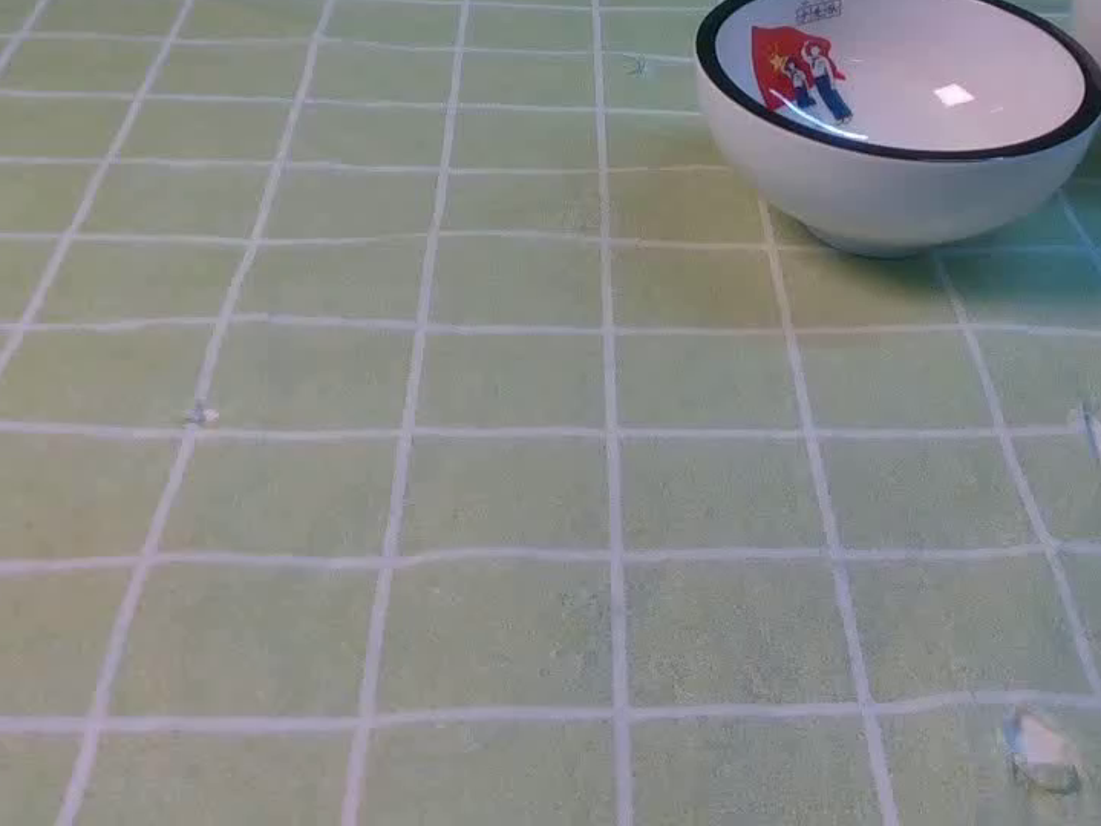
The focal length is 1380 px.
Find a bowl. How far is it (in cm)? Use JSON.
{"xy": [899, 100], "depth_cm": 42.7}
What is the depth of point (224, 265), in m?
0.362
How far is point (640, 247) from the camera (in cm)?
38.4
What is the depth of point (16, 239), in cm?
36.4
